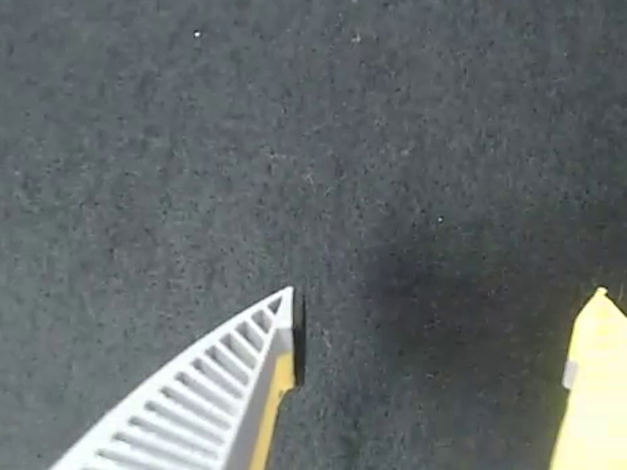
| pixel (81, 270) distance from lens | 16 centimetres |
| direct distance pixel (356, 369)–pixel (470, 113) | 7 centimetres |
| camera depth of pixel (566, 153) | 15 centimetres |
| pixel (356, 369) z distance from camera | 15 centimetres |
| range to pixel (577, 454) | 9 centimetres |
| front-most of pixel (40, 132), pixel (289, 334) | pixel (289, 334) |
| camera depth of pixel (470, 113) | 15 centimetres |
